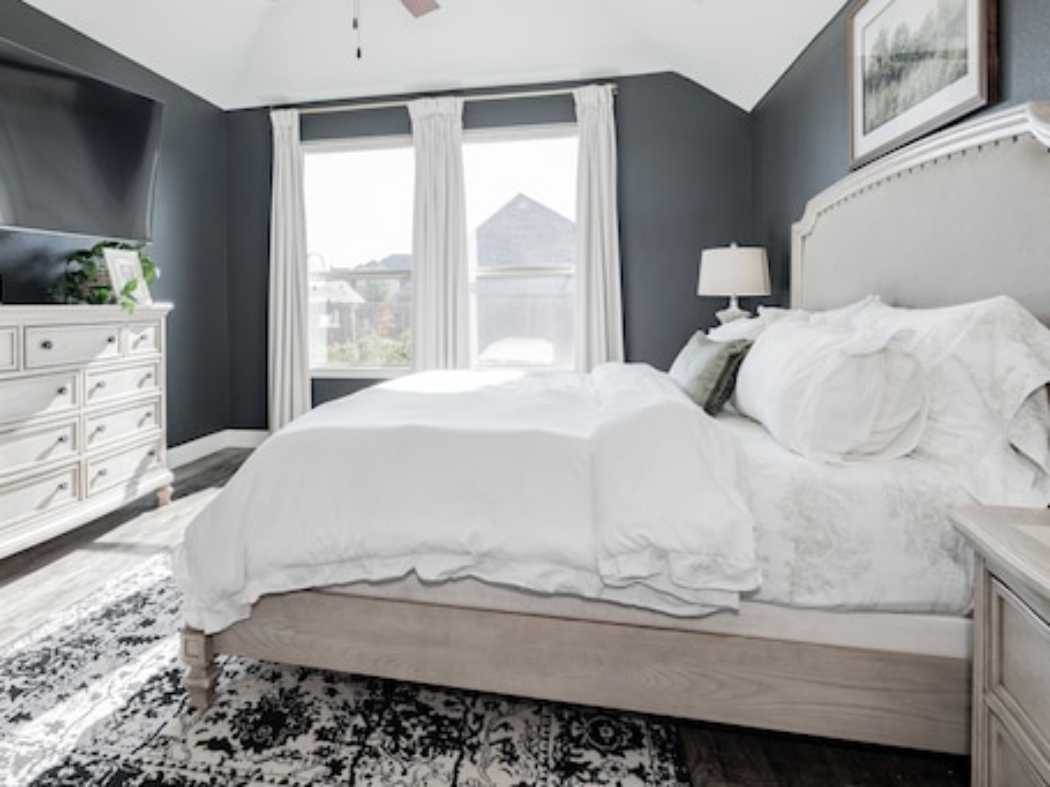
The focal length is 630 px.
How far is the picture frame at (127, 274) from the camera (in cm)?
336.3
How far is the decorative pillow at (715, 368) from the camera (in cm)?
224.6
